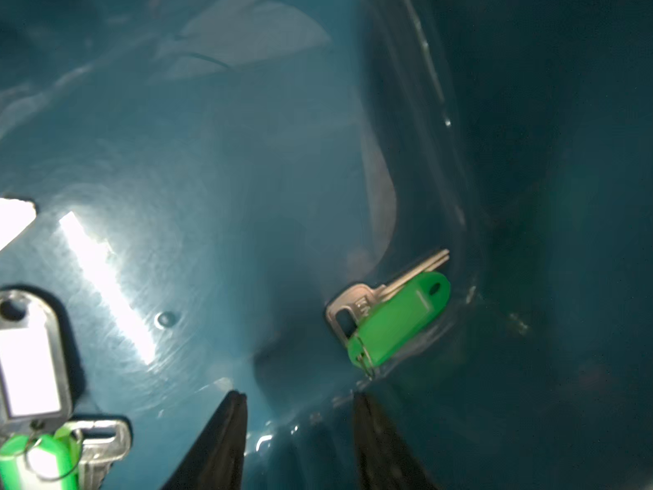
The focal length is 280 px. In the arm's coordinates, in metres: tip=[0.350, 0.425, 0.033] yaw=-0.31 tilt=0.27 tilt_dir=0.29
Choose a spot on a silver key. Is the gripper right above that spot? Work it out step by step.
Silver key: at (358, 299)
Going straight down, the gripper lands at: (289, 364)
Error right in the image: about 0.027 m
Error up in the image: about 0.026 m
Image right, in the arm's axes = (cos(yaw), sin(yaw)) = (cos(-0.31), sin(-0.31)) = (0.952, -0.305)
Image up, in the arm's axes = (-sin(yaw), cos(yaw)) = (0.305, 0.952)
Move = error right * image right + error up * image up = 0.027 * (0.952, -0.305) + 0.026 * (0.305, 0.952) = (0.034, 0.017) m
Target = tip + move = (0.350, 0.425) + (0.034, 0.017) = (0.384, 0.442) m
Length of the move = sqrt(0.034^2 + 0.017^2) = 0.038 m
Lined up (within 0.02 m)? 0.038 >= 0.02, so no
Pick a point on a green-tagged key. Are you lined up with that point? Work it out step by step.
Green-tagged key: at (51, 457)
Going straight down, the gripper lands at: (289, 364)
Error right in the image: about -0.088 m
Error up in the image: about -0.022 m
Image right, in the arm's axes = (cos(yaw), sin(yaw)) = (cos(-0.31), sin(-0.31)) = (0.952, -0.305)
Image up, in the arm's axes = (-sin(yaw), cos(yaw)) = (0.305, 0.952)
Move = error right * image right + error up * image up = -0.088 * (0.952, -0.305) + (-0.022) * (0.305, 0.952) = (-0.090, 0.006) m
Target = tip + move = (0.350, 0.425) + (-0.090, 0.006) = (0.260, 0.431) m
Length of the move = sqrt((-0.090)^2 + 0.006^2) = 0.090 m
Lined up (within 0.02 m)? 0.090 >= 0.02, so no
